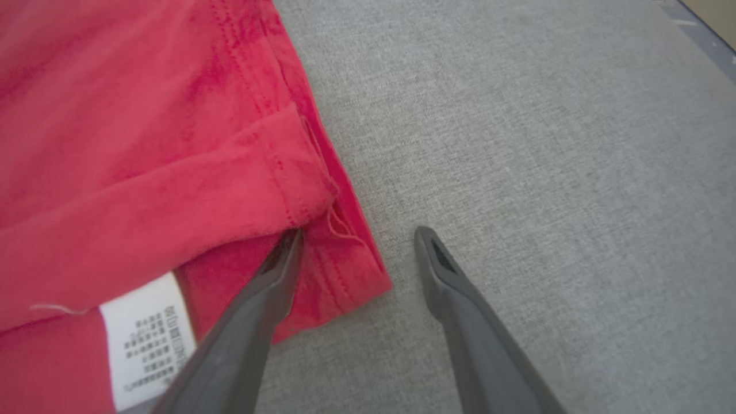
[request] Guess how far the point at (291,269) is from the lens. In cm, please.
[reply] Roughly 9.4 cm from the viewpoint.
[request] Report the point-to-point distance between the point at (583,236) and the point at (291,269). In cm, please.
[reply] approx 11.1 cm
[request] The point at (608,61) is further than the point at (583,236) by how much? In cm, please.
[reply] It's 3.0 cm farther away.
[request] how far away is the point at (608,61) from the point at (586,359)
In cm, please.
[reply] roughly 14.5 cm
